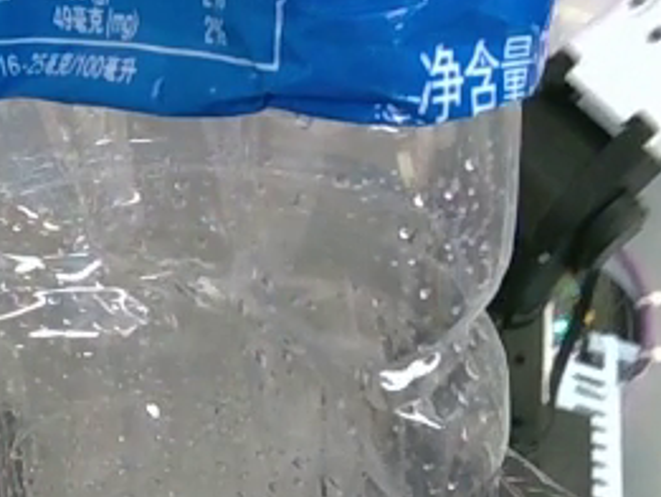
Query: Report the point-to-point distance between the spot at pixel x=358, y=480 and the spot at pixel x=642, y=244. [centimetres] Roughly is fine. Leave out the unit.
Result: 58
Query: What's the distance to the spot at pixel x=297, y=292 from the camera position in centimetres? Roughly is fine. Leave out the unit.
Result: 9
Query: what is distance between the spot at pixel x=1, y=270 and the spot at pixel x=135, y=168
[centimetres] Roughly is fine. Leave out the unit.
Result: 2
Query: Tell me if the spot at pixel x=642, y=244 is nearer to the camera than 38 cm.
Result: No
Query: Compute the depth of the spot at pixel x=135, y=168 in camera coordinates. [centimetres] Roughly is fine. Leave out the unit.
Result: 9
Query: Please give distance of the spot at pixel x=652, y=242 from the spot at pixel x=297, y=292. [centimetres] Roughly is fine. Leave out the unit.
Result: 59
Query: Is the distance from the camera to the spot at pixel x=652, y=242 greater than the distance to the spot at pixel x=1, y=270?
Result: Yes
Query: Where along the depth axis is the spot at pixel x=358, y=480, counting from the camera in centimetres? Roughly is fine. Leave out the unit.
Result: 10
